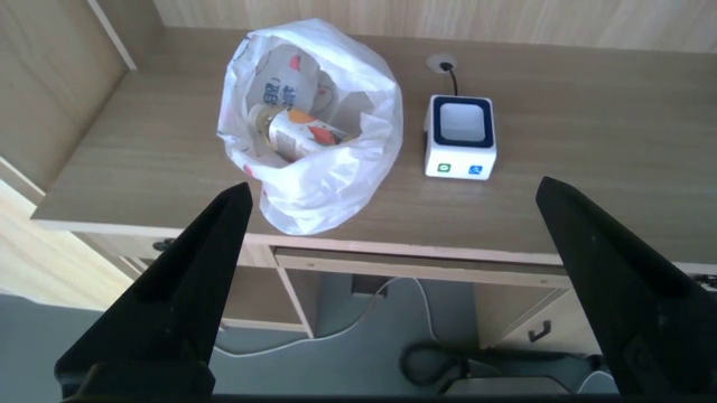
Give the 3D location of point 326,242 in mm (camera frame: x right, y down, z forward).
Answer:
(-38, 42, 501)

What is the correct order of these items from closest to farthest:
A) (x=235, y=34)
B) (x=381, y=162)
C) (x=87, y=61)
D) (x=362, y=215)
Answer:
1. (x=381, y=162)
2. (x=362, y=215)
3. (x=87, y=61)
4. (x=235, y=34)

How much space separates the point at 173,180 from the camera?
55.4cm

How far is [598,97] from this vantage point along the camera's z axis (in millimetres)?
666

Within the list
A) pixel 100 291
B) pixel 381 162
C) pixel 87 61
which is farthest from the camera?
pixel 100 291

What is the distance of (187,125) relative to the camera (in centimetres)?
61.8

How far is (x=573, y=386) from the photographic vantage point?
106.2 cm

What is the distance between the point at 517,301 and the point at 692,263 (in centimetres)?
39.0

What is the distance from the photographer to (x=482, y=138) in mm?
529

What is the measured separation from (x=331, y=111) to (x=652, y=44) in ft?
2.15

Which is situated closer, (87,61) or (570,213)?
(570,213)

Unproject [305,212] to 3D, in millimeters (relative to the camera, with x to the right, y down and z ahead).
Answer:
(-60, 2, 452)

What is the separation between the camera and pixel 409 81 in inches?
26.92

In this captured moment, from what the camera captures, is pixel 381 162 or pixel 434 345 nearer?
pixel 381 162

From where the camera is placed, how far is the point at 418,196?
541 millimetres

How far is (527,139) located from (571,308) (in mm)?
343

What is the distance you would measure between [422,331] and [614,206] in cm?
71.6

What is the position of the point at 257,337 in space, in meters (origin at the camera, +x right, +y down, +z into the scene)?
(-0.292, 0.377, 1.120)

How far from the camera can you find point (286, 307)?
1.06m

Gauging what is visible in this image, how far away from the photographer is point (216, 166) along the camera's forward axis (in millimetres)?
570

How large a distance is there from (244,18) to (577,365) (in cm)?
124.3

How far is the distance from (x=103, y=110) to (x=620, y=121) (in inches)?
34.65

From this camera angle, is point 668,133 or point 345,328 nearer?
point 668,133
